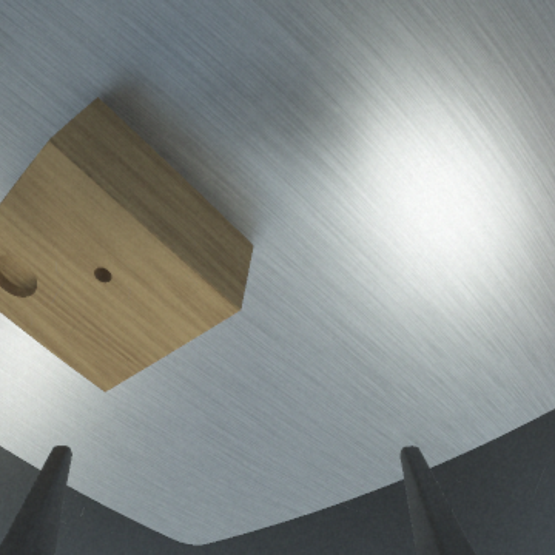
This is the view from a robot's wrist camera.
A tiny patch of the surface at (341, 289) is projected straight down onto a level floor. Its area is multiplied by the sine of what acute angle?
Approx. 90 deg
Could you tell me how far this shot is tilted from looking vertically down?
Approx. 38 deg
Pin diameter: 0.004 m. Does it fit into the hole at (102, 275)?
Yep
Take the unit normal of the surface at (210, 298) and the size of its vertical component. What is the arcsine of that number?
Approx. 89 deg
